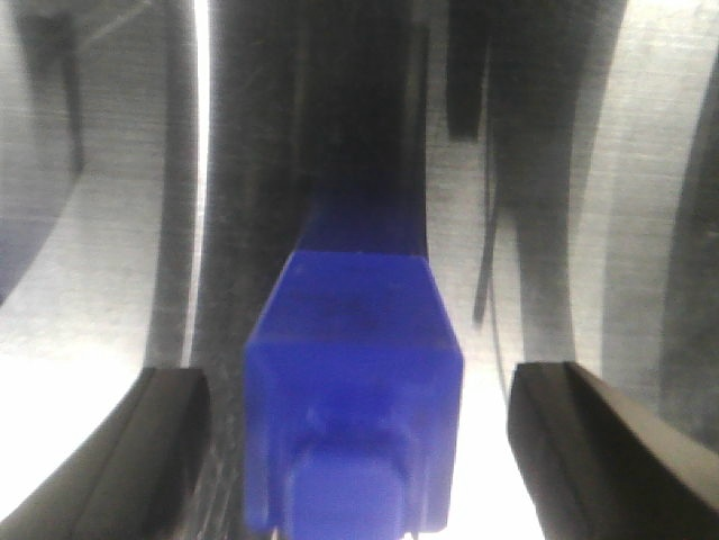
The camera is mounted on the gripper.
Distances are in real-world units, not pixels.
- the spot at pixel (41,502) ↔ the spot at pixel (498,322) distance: 141 millimetres
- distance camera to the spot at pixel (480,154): 170 millimetres
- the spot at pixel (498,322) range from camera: 183 millimetres
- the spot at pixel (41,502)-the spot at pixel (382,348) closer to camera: the spot at pixel (41,502)
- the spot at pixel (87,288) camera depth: 189 millimetres
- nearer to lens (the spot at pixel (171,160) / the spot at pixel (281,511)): the spot at pixel (281,511)
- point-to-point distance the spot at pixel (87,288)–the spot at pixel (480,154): 136 millimetres
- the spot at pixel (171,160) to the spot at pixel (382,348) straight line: 104 millimetres
